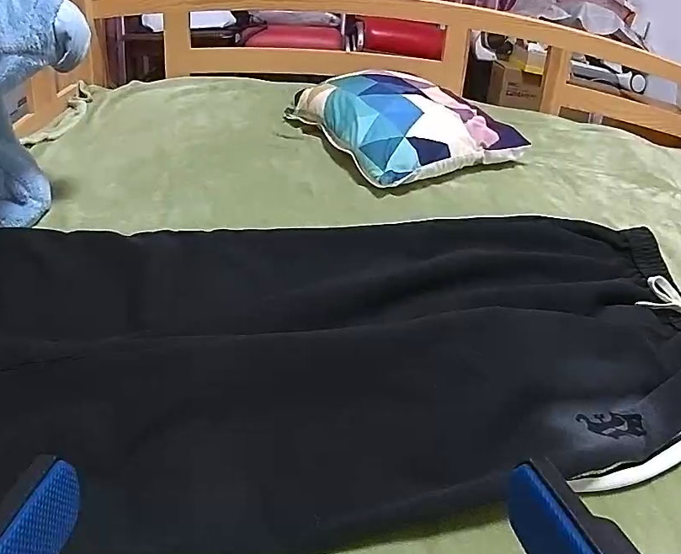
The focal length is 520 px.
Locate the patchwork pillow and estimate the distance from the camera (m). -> (x=412, y=125), 0.802 m
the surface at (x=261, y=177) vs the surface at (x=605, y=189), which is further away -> The surface at (x=605, y=189).
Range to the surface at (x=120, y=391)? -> 0.393 m.
